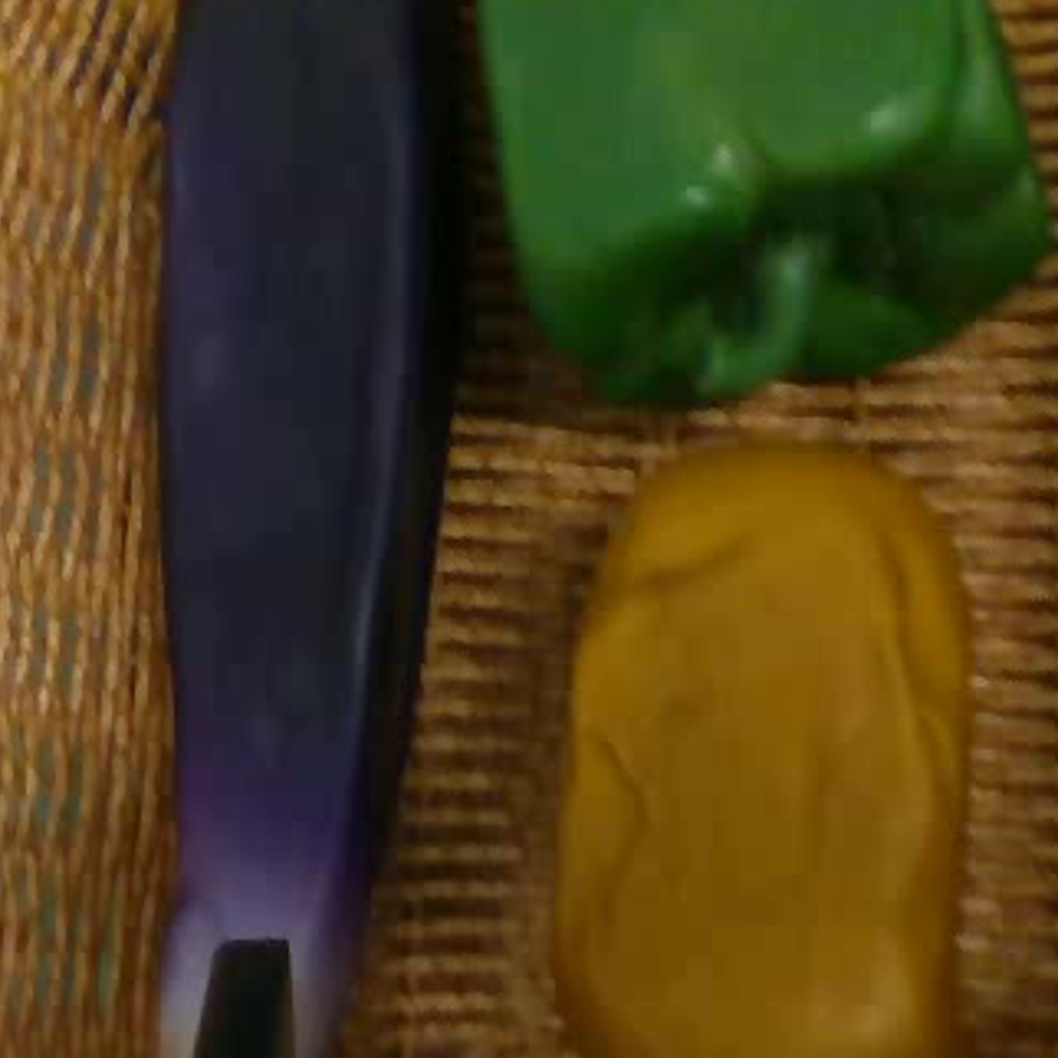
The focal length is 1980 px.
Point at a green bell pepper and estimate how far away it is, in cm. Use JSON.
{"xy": [760, 149], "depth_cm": 22.7}
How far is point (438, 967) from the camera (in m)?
0.284
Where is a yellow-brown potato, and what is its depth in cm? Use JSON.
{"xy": [767, 819], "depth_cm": 22.3}
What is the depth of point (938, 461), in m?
0.276
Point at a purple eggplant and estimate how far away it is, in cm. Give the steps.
Pixel: (303, 474)
Edge pixels: (165, 535), (435, 535)
Size in the image = 435 - 165 = 270 px
Physical size ≈ 3.6 cm
Depth = focal length · physical size / size in the image = 1980 · 3.6 / 270 = 26.4 cm
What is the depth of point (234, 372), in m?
0.262
